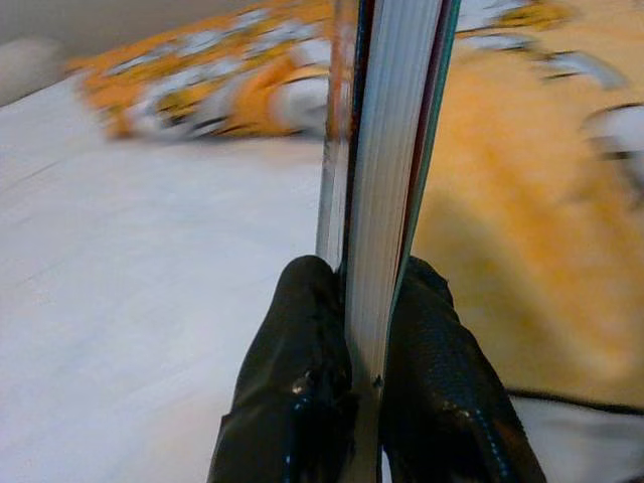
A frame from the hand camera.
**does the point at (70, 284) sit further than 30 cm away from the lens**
yes

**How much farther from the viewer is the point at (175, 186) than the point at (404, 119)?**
44.7 cm.

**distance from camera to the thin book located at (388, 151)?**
Its depth is about 6.2 cm.

